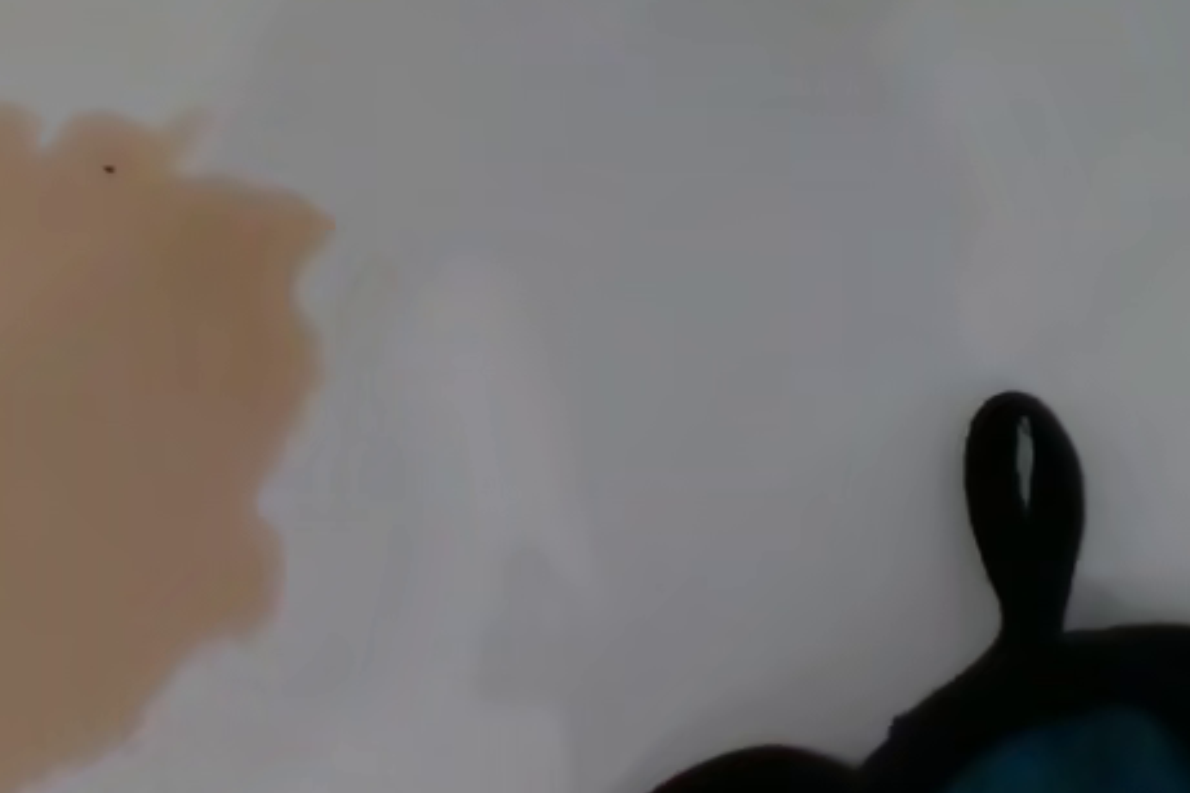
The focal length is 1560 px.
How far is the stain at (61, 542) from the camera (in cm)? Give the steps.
Real size ~ 9.4 cm
Edge pixels: (61, 130), (61, 768)
Size in the image = 768 - 130 = 638 px
Depth = focal length * real size / size in the image = 1560 * 9.4 / 638 = 23.0 cm
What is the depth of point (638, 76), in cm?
24.3
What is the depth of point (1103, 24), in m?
0.246
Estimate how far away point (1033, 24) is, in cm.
24.6
